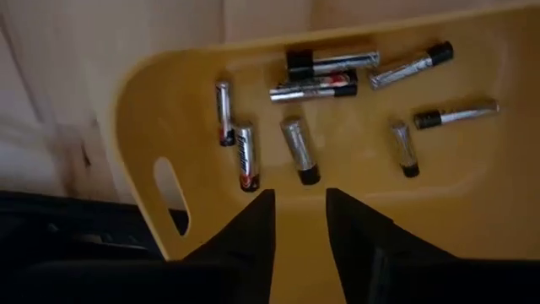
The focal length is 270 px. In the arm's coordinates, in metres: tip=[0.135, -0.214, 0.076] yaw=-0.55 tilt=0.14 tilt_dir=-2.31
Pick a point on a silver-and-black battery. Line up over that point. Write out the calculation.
Silver-and-black battery: at (293, 127)
Spot straight below the gripper: (291, 131)
Offset right in the picture ≈ 0.001 m
Offset up in the picture ≈ 0.002 m
Picture right, in the arm's axes = (cos(yaw), sin(yaw)) = (cos(-0.55), sin(-0.55)) = (0.853, -0.523)
Picture up, in the arm's axes = (-sin(yaw), cos(yaw)) = (0.523, 0.853)
Move = offset right * picture right + offset up * picture up = 0.001 * (0.853, -0.523) + 0.002 * (0.523, 0.853) = (0.002, 0.001) m
Target = tip + move = (0.135, -0.214) + (0.002, 0.001) = (0.137, -0.213) m
Length of the move = sqrt(0.002^2 + 0.001^2) = 0.002 m
Lined up already (within 0.02 m)? 0.002 < 0.02, so yes
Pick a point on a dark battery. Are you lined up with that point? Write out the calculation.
Dark battery: at (306, 67)
Spot straight below the gripper: (291, 131)
Offset right in the picture ≈ 0.007 m
Offset up in the picture ≈ 0.041 m
Picture right, in the arm's axes = (cos(yaw), sin(yaw)) = (cos(-0.55), sin(-0.55)) = (0.853, -0.523)
Picture up, in the arm's axes = (-sin(yaw), cos(yaw)) = (0.523, 0.853)
Move = offset right * picture right + offset up * picture up = 0.007 * (0.853, -0.523) + 0.041 * (0.523, 0.853) = (0.027, 0.031) m
Target = tip + move = (0.135, -0.214) + (0.027, 0.031) = (0.162, -0.183) m
Length of the move = sqrt(0.027^2 + 0.031^2) = 0.041 m
Lined up (within 0.02 m)? 0.041 >= 0.02, so no
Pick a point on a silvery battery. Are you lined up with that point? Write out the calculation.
Silvery battery: at (225, 130)
Spot straight below the gripper: (291, 131)
Offset right in the picture ≈ -0.042 m
Offset up in the picture ≈ 0.000 m
Picture right, in the arm's axes = (cos(yaw), sin(yaw)) = (cos(-0.55), sin(-0.55)) = (0.853, -0.523)
Picture up, in the arm's axes = (-sin(yaw), cos(yaw)) = (0.523, 0.853)
Move = offset right * picture right + offset up * picture up = -0.042 * (0.853, -0.523) + 0.000 * (0.523, 0.853) = (-0.036, 0.022) m
Target = tip + move = (0.135, -0.214) + (-0.036, 0.022) = (0.099, -0.192) m
Length of the move = sqrt((-0.036)^2 + 0.022^2) = 0.042 m
Lined up (within 0.02 m)? 0.042 >= 0.02, so no
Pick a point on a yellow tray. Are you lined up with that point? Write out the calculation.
Yellow tray: at (467, 206)
Spot straight below the gripper: (291, 131)
Offset right in the picture ≈ 0.119 m
Offset up in the picture ≈ -0.048 m
Picture right, in the arm's axes = (cos(yaw), sin(yaw)) = (cos(-0.55), sin(-0.55)) = (0.853, -0.523)
Picture up, in the arm's axes = (-sin(yaw), cos(yaw)) = (0.523, 0.853)
Move = offset right * picture right + offset up * picture up = 0.119 * (0.853, -0.523) + (-0.048) * (0.523, 0.853) = (0.076, -0.103) m
Target = tip + move = (0.135, -0.214) + (0.076, -0.103) = (0.211, -0.317) m
Length of the move = sqrt(0.076^2 + (-0.103)^2) = 0.128 m
Lined up (within 0.02 m)? 0.128 >= 0.02, so no
